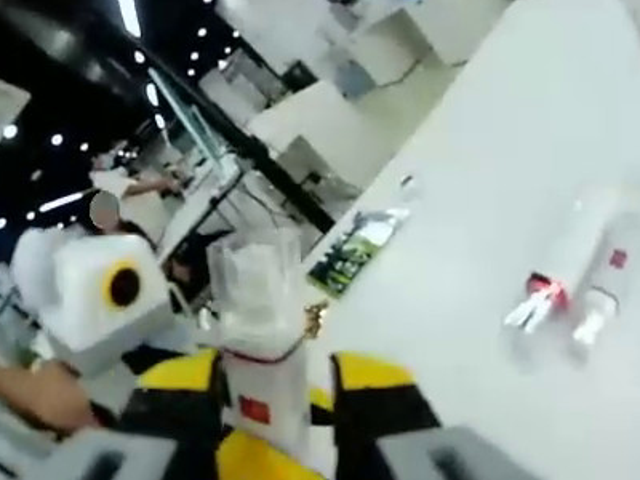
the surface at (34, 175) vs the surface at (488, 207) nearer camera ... the surface at (488, 207)
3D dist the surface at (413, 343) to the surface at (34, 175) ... 5.2 m
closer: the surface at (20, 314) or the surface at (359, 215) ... the surface at (359, 215)
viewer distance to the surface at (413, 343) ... 0.3 m
